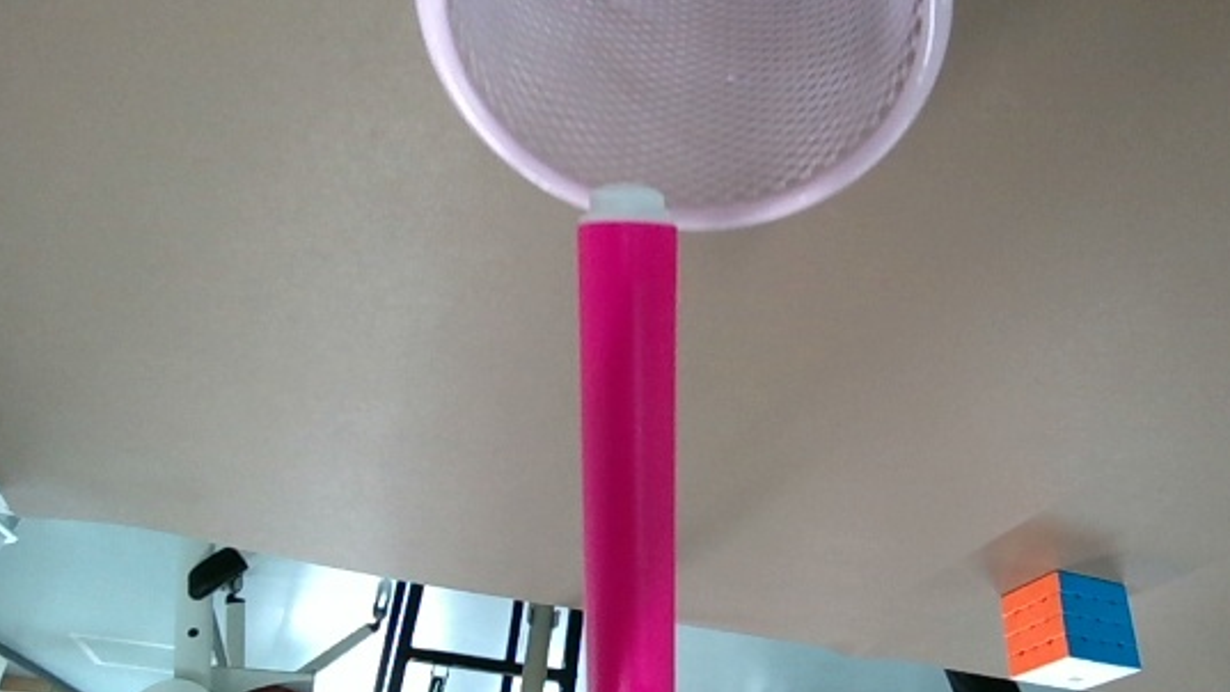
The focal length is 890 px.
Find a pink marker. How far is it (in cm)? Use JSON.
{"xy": [628, 237], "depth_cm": 12.2}
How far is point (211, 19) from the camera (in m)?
0.252
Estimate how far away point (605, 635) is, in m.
0.137
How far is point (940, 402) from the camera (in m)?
0.411
